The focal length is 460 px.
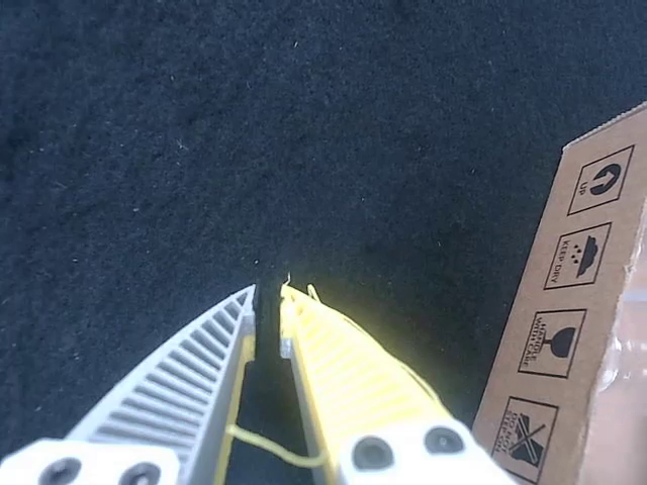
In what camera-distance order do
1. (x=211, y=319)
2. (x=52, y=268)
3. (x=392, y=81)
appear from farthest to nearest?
1. (x=392, y=81)
2. (x=52, y=268)
3. (x=211, y=319)

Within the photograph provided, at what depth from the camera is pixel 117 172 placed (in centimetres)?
15.7

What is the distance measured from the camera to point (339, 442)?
82 mm

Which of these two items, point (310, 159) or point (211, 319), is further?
point (310, 159)

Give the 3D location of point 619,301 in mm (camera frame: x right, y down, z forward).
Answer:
(87, 18, 131)

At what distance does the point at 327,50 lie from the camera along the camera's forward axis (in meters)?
0.186

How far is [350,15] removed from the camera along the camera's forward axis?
192 millimetres

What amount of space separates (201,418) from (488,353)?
0.411 ft

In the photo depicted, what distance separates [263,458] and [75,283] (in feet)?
0.271

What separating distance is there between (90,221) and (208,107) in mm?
58

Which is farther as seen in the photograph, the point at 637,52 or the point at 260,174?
the point at 637,52

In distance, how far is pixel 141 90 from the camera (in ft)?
0.541

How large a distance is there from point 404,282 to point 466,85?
9.2cm

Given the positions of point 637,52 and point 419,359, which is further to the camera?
point 637,52

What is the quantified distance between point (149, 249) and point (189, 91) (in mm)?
60

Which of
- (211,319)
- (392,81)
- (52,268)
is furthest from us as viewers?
(392,81)

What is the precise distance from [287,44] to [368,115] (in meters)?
0.042

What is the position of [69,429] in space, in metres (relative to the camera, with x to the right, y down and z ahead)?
(-0.073, 0.058, 0.139)

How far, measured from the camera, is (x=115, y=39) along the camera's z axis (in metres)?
0.167

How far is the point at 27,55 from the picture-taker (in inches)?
6.23

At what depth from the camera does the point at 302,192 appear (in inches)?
6.74

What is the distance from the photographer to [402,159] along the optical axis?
18.4 centimetres

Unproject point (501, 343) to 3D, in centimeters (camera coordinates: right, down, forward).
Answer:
(7.3, 4.1, 17.7)
